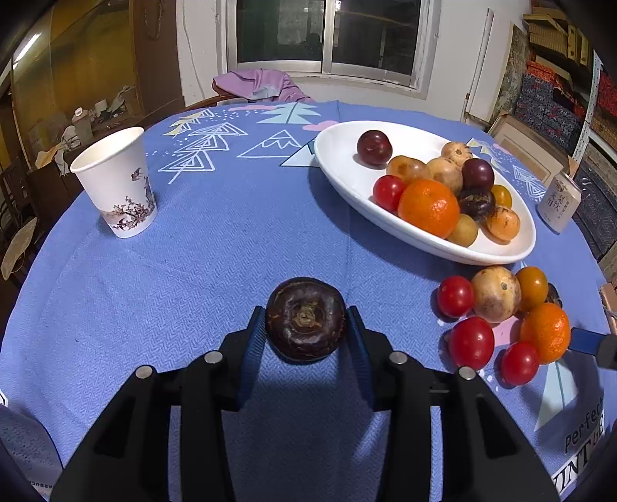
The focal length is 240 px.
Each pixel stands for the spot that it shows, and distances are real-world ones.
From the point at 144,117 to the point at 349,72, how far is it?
110.2 cm

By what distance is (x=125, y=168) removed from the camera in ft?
0.442

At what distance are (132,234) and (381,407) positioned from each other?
22.4 cm

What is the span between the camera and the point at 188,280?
0.491ft

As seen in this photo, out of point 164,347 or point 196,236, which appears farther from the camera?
point 196,236

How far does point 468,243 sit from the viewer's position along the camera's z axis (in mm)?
153

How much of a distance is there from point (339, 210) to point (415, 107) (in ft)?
4.463

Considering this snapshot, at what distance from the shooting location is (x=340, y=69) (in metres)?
1.041

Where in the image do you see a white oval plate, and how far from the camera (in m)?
(347, 169), 0.234 m

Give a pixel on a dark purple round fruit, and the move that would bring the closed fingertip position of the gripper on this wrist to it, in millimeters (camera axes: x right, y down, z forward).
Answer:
(305, 319), offset (1, -4, -22)

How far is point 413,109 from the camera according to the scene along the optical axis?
109.8 cm

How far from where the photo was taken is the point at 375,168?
0.801 feet

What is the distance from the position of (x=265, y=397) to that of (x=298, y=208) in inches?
5.89

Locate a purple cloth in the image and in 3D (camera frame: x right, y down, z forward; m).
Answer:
(262, 85), at (-0.180, -0.711, 0.803)

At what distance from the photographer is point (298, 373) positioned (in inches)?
4.50

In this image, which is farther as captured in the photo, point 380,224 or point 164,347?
point 380,224

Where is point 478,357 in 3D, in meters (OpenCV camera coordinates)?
(0.096, 0.057, 0.096)

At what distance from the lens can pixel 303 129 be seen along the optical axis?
12.75 inches

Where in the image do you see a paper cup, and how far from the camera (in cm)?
(116, 185), 13.6 cm

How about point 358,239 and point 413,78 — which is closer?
point 358,239

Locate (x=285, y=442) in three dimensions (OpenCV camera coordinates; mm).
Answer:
(-9, 92, 89)
